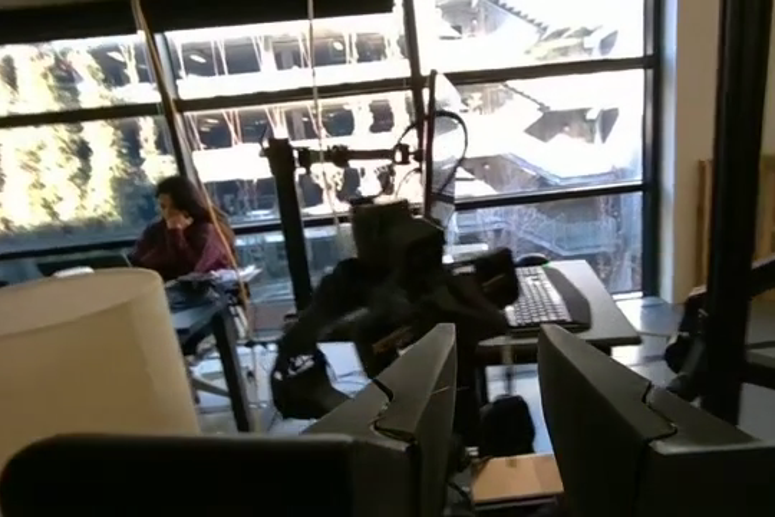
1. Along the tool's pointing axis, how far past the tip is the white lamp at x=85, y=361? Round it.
~8 inches.
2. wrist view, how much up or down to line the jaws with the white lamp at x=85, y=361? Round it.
5 inches down.
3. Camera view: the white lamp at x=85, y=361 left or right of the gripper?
Left.
